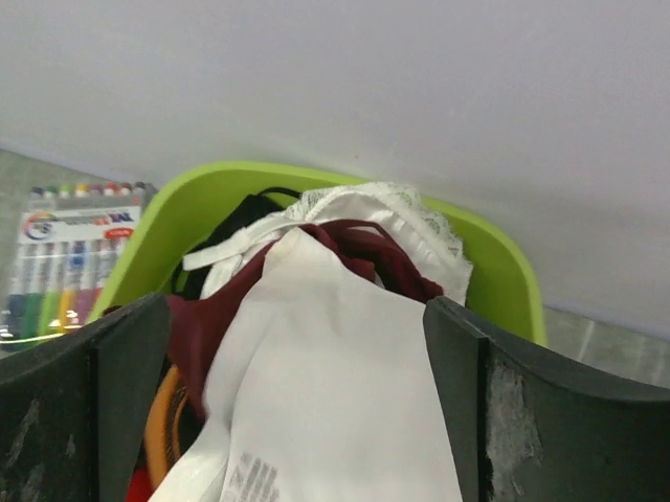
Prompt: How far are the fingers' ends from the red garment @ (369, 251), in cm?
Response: About 15 cm.

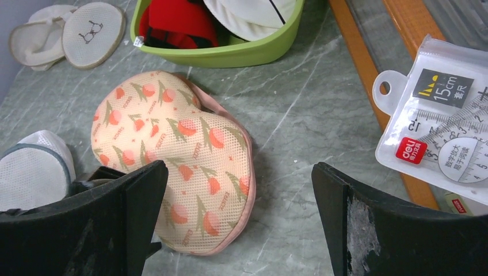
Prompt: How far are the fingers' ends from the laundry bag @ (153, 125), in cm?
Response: About 25 cm.

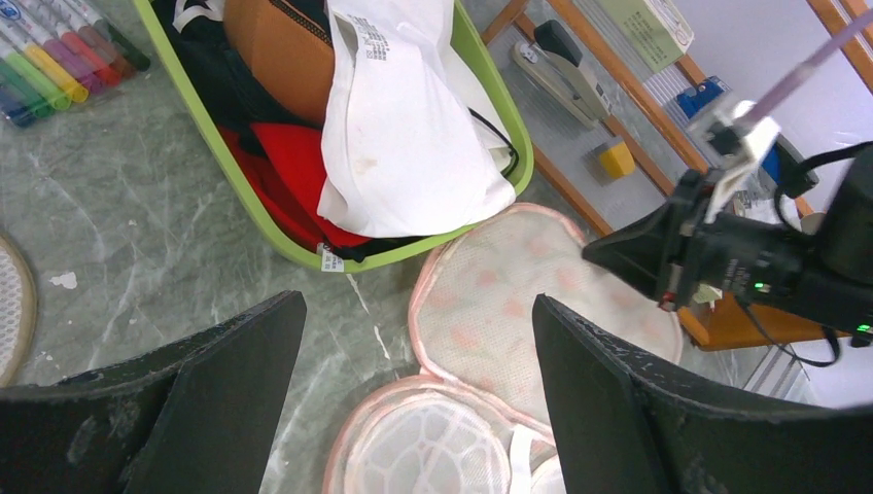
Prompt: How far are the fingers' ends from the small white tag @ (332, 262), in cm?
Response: About 15 cm.

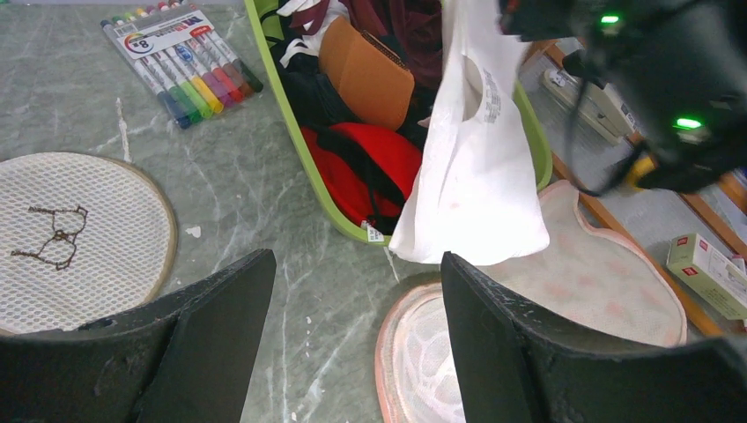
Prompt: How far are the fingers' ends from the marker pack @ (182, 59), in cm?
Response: About 36 cm.

